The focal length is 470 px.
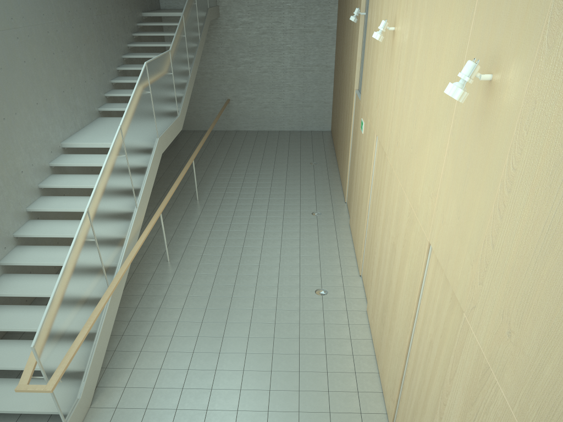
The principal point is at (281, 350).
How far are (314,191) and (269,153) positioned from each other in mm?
3042

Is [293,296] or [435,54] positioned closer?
[435,54]

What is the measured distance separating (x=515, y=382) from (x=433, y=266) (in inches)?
61.2

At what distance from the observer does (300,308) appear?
254 inches

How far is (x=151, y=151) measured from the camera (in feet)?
22.8

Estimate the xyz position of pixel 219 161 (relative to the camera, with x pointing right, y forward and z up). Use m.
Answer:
(-1.57, 11.74, 4.75)

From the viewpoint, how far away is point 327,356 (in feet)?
18.4

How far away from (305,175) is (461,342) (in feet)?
29.9

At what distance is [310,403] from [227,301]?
2.29 metres

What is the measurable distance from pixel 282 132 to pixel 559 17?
43.9ft

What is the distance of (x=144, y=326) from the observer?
20.1 ft

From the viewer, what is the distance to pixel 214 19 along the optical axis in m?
12.5

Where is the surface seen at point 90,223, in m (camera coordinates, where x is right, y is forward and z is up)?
(-2.02, 4.96, 1.35)

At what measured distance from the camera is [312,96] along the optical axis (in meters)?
13.6

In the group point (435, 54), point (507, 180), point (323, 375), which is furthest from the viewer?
point (323, 375)

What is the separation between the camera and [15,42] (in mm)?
6114

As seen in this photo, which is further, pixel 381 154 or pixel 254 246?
pixel 254 246

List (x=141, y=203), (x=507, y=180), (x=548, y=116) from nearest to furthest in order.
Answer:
(x=548, y=116)
(x=507, y=180)
(x=141, y=203)

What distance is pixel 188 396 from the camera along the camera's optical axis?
5.08 meters

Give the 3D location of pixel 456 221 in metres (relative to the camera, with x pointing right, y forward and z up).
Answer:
(1.06, 2.84, 0.78)

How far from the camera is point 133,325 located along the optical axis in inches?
242

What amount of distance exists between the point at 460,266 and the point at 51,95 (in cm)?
706

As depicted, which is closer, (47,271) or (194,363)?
(194,363)
